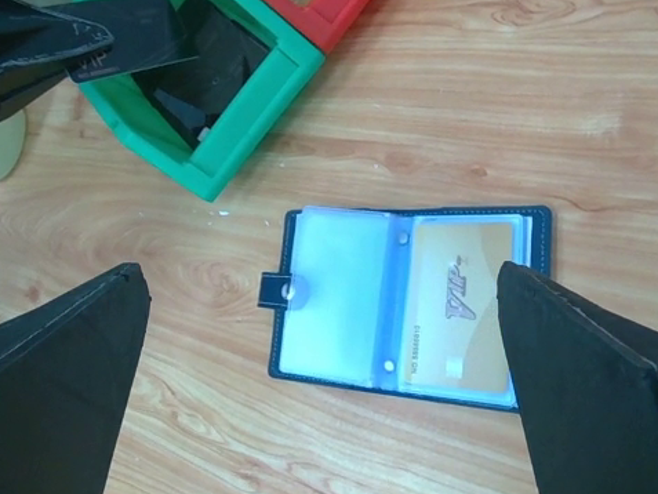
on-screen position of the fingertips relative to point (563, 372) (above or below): above
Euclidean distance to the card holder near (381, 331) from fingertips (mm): 184
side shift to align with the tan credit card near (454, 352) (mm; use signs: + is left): -74
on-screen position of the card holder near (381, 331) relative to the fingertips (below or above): below
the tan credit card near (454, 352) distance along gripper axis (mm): 56
